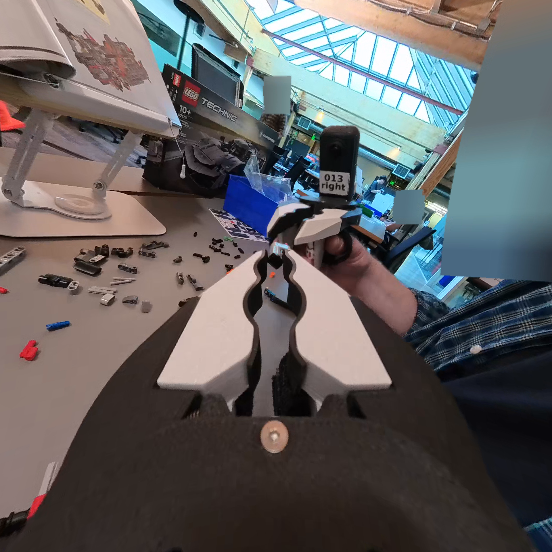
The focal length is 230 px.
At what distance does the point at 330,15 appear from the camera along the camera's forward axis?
3.491 m

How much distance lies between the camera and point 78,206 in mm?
367

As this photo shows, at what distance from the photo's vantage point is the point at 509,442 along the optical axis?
0.168 m

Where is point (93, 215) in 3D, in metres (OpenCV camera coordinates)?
(-0.292, -0.096, 0.371)

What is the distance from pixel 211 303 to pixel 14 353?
8.41 inches

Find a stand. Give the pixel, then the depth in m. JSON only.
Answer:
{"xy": [118, 161], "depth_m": 0.409}

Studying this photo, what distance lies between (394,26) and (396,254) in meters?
3.507

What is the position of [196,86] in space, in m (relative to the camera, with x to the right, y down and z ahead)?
(-0.180, -0.430, 0.525)

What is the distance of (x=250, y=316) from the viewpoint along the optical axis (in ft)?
0.284

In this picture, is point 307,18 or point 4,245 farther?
point 307,18

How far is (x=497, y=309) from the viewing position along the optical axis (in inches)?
9.89

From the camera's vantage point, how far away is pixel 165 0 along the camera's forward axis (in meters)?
4.625

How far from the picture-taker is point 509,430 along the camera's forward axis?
0.172m

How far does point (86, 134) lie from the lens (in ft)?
10.306

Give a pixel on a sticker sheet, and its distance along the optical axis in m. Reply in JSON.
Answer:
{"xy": [236, 227], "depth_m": 0.631}

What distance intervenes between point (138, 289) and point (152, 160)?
0.450 m

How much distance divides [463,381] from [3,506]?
0.347 m

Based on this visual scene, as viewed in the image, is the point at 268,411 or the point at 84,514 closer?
the point at 84,514

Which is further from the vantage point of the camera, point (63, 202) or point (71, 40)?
point (63, 202)
